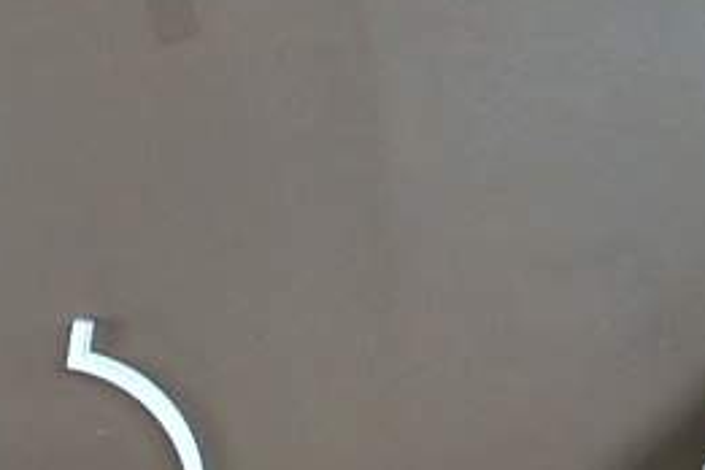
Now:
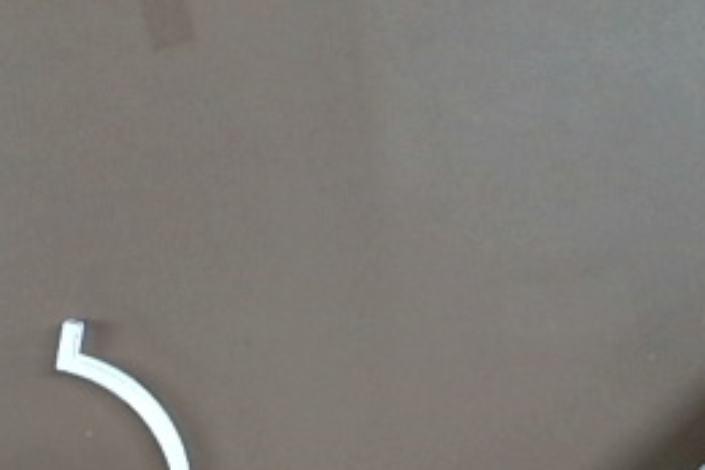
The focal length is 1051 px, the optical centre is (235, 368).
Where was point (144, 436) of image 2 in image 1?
[156, 433]
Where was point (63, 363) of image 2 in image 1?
[73, 361]
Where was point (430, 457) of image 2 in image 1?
[443, 449]
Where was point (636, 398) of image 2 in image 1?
[648, 386]
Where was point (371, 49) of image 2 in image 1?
[376, 41]
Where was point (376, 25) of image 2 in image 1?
[381, 17]
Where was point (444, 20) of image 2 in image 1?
[449, 10]
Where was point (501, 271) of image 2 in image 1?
[510, 261]
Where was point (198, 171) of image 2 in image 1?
[205, 166]
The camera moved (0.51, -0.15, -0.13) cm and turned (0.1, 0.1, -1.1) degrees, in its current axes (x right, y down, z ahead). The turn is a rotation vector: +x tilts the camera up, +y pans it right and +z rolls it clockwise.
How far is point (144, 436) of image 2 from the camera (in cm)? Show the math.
Same point in image 1: (156, 433)
Lens distortion: small
Without the rotation = (156, 433) rotated by (-0.1, -0.1, 1.1) degrees = (153, 433)
Disparity in x = 153 - 144 = 9 px, too small to triangulate
Estimated depth: about 57.8 cm
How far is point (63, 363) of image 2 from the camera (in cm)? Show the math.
Same point in image 1: (73, 361)
Lens distortion: small
Without the rotation = (73, 361) rotated by (-0.1, -0.1, 1.1) degrees = (71, 360)
Disparity in x = 71 - 63 = 8 px, too small to triangulate
Estimated depth: about 56.3 cm
